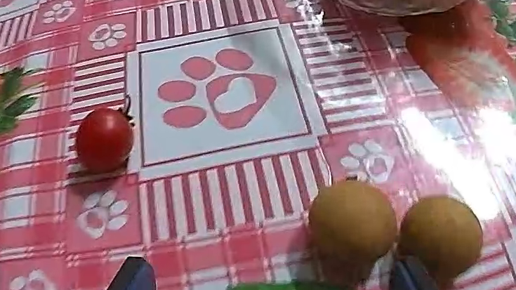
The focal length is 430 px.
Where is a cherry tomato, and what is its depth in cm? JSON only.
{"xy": [104, 140], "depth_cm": 14.3}
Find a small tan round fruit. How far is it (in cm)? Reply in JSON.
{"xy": [439, 232], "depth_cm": 11.7}
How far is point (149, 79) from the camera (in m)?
0.177
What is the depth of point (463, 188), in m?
0.147
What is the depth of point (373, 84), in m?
0.173
